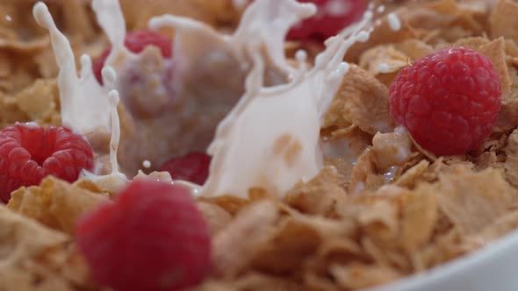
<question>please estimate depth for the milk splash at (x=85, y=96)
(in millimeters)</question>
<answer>223 millimeters or so.</answer>
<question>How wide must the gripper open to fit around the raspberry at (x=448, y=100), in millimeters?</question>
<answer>The raspberry at (x=448, y=100): about 19 millimeters.</answer>
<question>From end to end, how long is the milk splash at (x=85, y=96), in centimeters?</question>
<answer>Best guess, 3.9 centimeters.</answer>
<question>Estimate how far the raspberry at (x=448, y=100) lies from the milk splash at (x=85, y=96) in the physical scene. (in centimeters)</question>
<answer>About 7.3 centimeters apart.</answer>
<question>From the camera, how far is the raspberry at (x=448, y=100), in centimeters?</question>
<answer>I'd estimate 19.3 centimeters.</answer>
